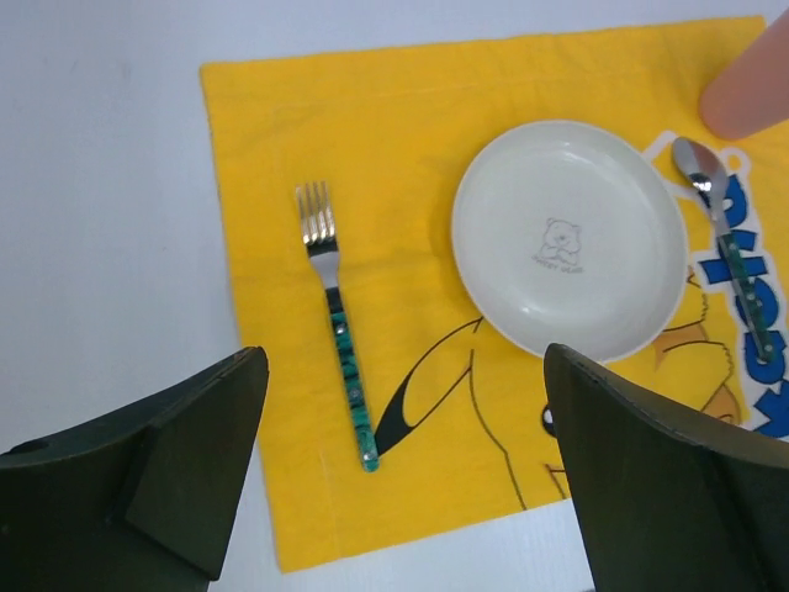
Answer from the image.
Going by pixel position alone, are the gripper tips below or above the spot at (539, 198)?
below
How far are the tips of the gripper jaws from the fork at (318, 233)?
9.4 inches
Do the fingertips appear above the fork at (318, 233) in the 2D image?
no
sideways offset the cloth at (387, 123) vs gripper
left: 0.6 inches
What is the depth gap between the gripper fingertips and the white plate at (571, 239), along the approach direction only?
8.4 inches
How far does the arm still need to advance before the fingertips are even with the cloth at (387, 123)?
11.1 inches
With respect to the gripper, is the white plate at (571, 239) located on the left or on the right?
right
